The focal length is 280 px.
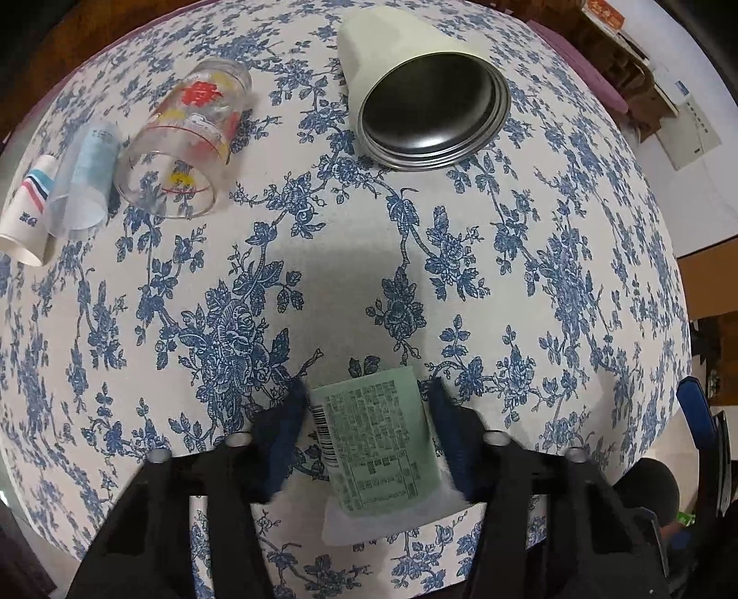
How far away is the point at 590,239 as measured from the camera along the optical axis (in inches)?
7.31

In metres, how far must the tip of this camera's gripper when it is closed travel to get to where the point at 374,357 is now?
0.02

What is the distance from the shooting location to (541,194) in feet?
0.60

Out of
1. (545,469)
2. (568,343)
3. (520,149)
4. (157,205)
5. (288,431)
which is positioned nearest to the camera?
(545,469)

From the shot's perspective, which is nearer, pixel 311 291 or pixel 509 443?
pixel 509 443

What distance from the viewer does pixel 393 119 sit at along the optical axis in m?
0.15

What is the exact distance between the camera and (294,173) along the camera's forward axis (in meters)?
0.16

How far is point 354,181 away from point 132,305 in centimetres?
16.0

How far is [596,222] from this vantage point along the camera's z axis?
19.1cm

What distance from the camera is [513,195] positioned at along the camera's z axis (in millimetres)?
177

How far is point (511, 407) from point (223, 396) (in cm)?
16.9

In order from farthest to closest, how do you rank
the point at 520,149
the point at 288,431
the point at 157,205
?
the point at 520,149
the point at 157,205
the point at 288,431

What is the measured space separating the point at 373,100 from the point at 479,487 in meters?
0.18

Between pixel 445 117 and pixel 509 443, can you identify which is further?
pixel 445 117

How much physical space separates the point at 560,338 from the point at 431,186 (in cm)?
13.7

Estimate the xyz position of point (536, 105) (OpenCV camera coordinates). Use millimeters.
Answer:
(185, -229, 208)

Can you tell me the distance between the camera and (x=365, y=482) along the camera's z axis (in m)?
0.09

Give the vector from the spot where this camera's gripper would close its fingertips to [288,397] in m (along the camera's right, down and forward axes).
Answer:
(-0.030, -0.003, -0.031)

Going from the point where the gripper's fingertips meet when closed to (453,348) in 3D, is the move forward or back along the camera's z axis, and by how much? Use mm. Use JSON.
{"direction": "forward", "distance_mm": 23}

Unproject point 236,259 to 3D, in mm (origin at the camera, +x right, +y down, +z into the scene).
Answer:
(-74, -30, 145)

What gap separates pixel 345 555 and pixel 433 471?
0.343ft

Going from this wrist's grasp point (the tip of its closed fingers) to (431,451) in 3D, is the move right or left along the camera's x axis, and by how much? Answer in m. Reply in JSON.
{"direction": "right", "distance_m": 0.024}

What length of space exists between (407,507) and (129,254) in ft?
0.69

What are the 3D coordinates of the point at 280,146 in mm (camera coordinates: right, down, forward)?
(-59, -111, 159)

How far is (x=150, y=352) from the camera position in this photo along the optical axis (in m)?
0.13

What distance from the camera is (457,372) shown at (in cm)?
15.2

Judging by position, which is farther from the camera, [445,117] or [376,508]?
[445,117]
